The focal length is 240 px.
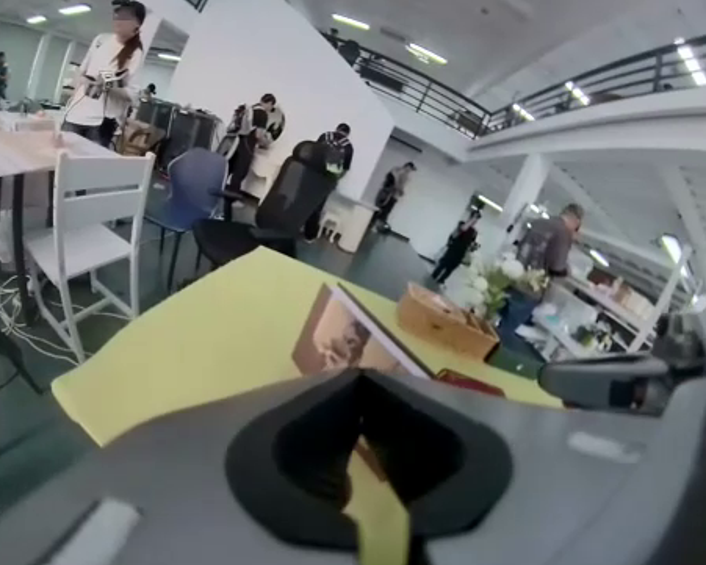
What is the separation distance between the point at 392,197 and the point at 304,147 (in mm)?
4240

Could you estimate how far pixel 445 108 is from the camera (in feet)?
13.391

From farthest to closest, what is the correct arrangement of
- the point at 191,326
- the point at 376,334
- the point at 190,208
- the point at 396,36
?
the point at 396,36 → the point at 190,208 → the point at 191,326 → the point at 376,334

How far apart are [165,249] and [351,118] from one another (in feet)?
9.461

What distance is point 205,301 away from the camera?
413mm

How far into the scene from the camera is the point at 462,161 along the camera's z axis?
4.382 meters

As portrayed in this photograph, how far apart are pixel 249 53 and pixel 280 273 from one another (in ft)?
12.743

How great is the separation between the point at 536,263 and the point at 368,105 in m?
2.975

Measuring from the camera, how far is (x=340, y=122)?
2892mm

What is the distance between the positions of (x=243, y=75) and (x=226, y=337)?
395.1 cm

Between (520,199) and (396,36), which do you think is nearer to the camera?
(520,199)

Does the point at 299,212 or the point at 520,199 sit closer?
the point at 299,212

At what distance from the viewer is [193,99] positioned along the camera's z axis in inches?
99.89

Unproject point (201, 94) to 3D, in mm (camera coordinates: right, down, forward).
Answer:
(-2339, -2771, 2522)

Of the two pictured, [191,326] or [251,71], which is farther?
[251,71]

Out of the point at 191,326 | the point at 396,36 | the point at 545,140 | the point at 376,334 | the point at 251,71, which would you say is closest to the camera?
the point at 376,334

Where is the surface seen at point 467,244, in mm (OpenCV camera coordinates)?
(2071, -649, 3968)

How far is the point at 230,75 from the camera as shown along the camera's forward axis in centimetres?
244.0

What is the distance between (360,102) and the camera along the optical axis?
278.6cm

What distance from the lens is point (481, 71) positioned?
378.9cm

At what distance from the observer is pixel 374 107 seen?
2836 millimetres

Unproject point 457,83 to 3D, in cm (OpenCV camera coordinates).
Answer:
(248.0, -457.2, 406.3)

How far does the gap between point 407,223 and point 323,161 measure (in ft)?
15.215
